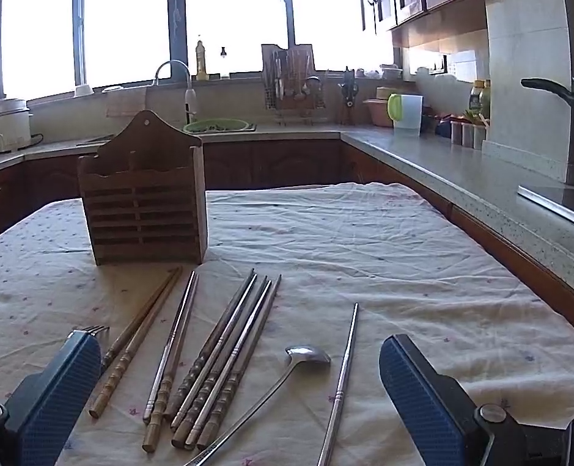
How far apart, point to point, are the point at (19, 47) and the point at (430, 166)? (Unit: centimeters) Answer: The estimated distance from the point at (430, 166) to the point at (19, 47) is 261.0 cm.
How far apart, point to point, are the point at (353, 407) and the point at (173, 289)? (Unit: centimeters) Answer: The estimated distance from the point at (173, 289) to the point at (353, 407) is 23.4 cm.
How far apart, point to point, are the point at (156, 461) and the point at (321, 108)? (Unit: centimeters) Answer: The estimated distance from the point at (321, 108) to the point at (156, 461) is 183.6 cm.
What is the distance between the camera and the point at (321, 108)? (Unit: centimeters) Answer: The camera depth at the point at (321, 108) is 183.1 cm.
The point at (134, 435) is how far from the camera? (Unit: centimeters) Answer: In camera coordinates, the point at (134, 435) has a depth of 19.7 cm.
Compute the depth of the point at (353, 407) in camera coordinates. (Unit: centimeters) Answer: From the look of it, the point at (353, 407) is 22.8 cm from the camera.
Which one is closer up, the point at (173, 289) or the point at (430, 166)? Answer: In the comparison between the point at (173, 289) and the point at (430, 166), the closer to the camera is the point at (173, 289).
